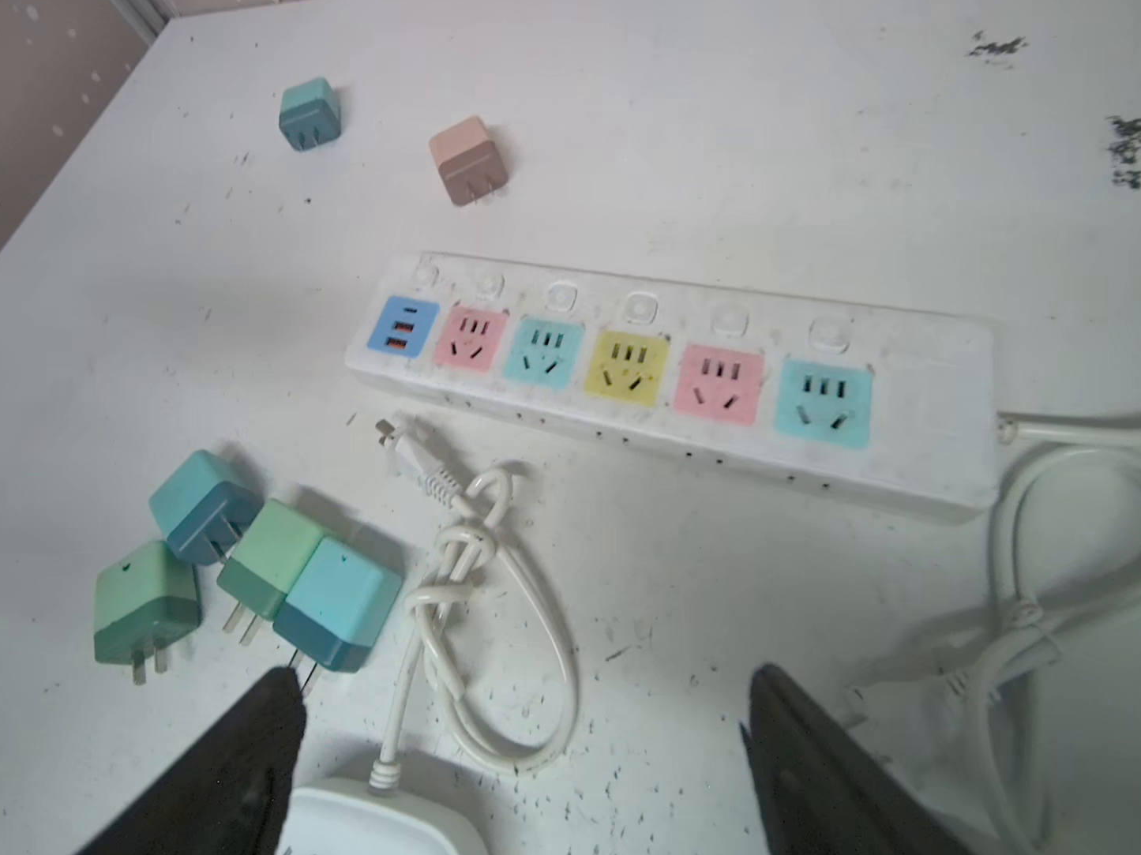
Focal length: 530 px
**Question:** If a vertical line swept across the image from right to left, which would it hit last: the power strip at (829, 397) or the teal plug at (329, 620)?
**Answer:** The teal plug

**Question:** Which side of the power strip, left or right in the camera view, faces away from the teal plug at (329, 620)?
**Answer:** Right

